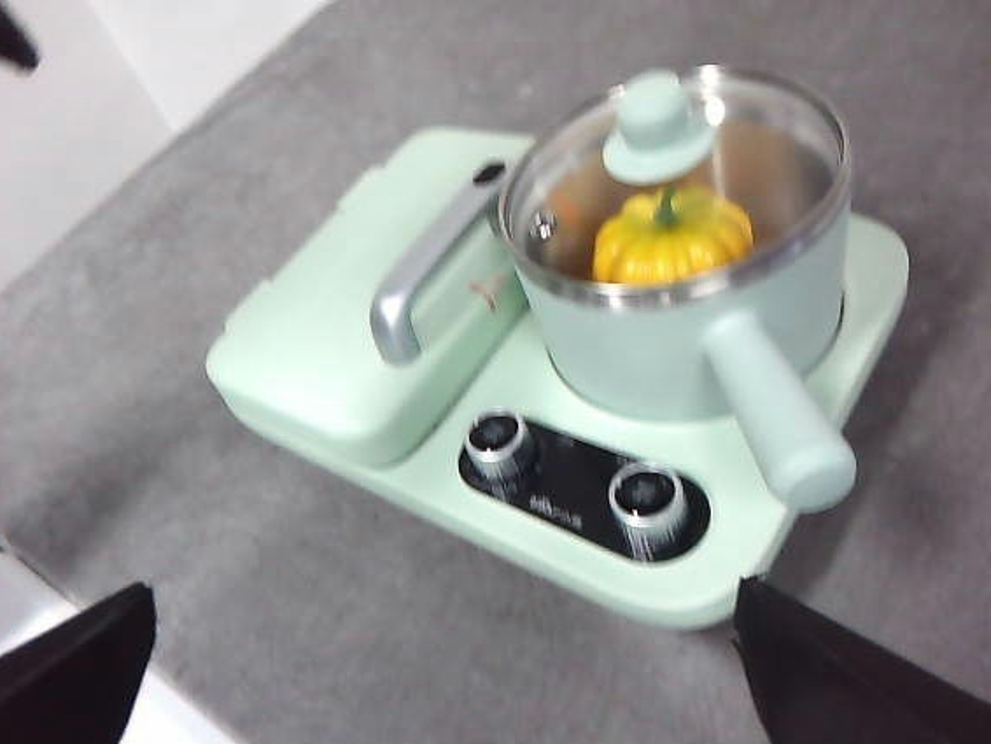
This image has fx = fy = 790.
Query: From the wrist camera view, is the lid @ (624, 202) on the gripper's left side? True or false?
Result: false
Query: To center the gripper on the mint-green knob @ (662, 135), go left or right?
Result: I'd say right.
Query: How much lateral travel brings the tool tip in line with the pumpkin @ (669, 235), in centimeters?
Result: Probably 11.4 centimeters to the right.
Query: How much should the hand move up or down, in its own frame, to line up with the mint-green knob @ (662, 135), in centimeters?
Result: You'd move 6.2 centimeters up.
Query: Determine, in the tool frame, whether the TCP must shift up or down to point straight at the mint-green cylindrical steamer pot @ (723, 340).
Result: Shift down.
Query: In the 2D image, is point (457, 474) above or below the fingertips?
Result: In the 2D image, point (457, 474) is above the fingertips.
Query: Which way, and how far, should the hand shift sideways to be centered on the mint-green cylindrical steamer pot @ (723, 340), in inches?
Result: Something like 4.7 inches to the right.
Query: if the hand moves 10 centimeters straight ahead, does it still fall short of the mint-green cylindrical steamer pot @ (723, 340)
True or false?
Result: true
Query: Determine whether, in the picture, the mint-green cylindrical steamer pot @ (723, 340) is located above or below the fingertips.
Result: In the picture, the mint-green cylindrical steamer pot @ (723, 340) is above the fingertips.
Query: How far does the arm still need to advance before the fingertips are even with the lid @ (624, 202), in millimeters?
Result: 340 millimeters from the fingertips.
